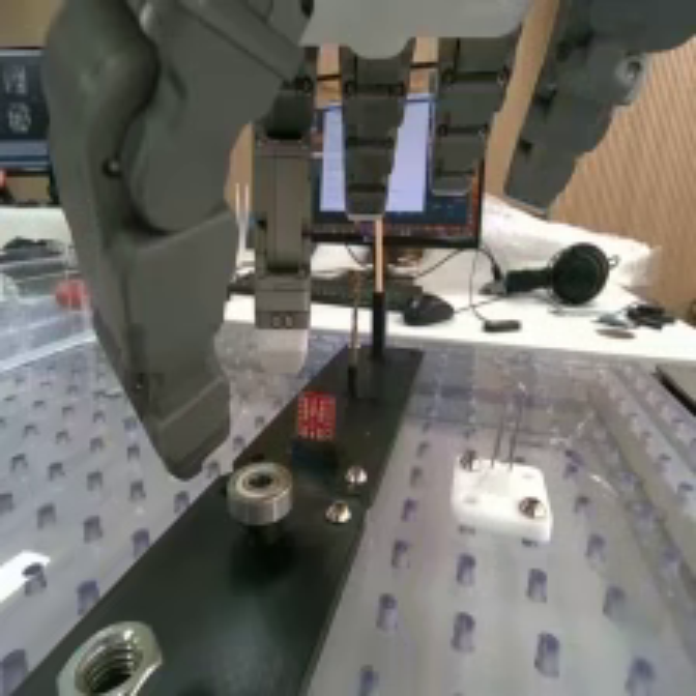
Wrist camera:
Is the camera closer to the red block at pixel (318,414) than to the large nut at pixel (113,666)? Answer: No.
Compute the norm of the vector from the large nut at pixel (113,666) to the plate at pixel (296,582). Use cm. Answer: Around 5.4 cm.
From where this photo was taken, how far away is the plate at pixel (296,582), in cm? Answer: Around 13.5 cm.
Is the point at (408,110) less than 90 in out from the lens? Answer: Yes.
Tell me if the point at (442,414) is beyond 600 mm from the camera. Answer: No.
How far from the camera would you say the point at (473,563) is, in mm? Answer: Around 153 mm.
